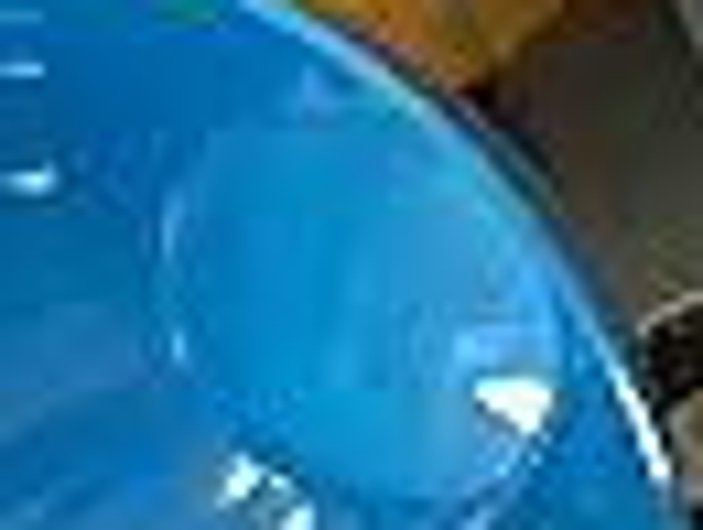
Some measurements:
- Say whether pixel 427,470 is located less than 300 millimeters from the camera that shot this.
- yes
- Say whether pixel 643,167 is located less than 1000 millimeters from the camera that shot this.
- yes
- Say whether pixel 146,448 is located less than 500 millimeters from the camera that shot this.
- yes
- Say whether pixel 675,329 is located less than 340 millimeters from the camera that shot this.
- no
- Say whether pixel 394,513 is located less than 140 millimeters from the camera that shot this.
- no
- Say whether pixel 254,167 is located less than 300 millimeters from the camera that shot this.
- yes
